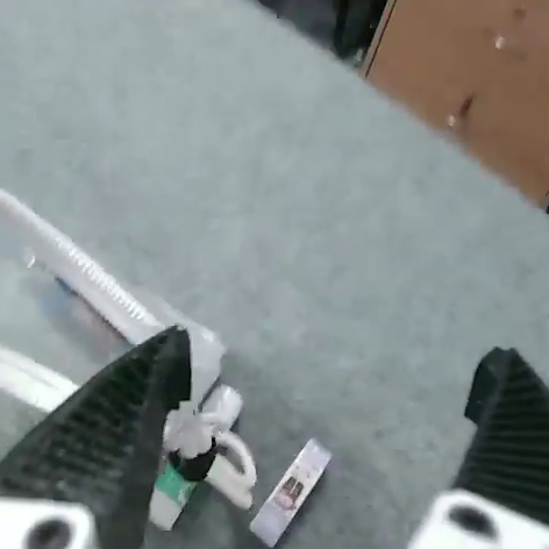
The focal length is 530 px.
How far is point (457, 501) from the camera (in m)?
0.07
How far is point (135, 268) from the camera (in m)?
0.38
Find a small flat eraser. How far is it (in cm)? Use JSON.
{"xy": [291, 494], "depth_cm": 29.1}
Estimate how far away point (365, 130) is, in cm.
48.0
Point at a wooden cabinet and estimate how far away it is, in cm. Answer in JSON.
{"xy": [496, 73], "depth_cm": 105.3}
